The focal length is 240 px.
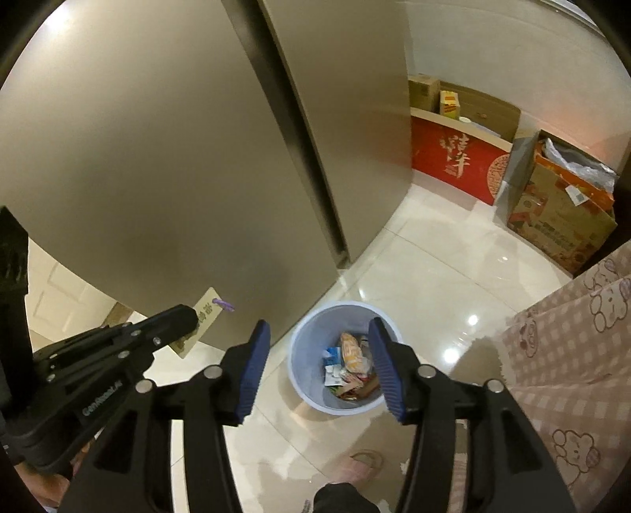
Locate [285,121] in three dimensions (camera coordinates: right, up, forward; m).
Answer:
(-0.059, 0.260, 0.389)

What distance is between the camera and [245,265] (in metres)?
0.478

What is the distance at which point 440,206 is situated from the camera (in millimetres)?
898

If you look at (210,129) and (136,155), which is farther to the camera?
(210,129)

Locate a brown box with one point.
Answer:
(560, 213)

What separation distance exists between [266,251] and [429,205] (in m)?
0.735

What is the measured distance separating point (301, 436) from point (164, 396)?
0.723m

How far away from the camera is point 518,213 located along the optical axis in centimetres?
67.1

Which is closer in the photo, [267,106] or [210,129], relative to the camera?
[210,129]

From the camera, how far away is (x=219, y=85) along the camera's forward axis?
0.242 metres

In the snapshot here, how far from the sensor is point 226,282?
464 mm

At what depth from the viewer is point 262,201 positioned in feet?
1.384

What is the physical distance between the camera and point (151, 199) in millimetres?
266

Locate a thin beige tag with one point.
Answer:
[201, 318]

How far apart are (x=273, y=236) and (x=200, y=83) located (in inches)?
12.87

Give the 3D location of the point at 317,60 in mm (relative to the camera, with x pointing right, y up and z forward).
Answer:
(0, 355, 316)

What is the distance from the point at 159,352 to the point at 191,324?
40.70 inches

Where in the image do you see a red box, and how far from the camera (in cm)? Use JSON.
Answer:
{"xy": [454, 166], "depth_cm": 83.6}

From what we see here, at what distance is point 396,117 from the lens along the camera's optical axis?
0.595m

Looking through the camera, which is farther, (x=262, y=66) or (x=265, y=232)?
(x=265, y=232)

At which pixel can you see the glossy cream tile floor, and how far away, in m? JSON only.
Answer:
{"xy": [442, 268], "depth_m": 0.770}
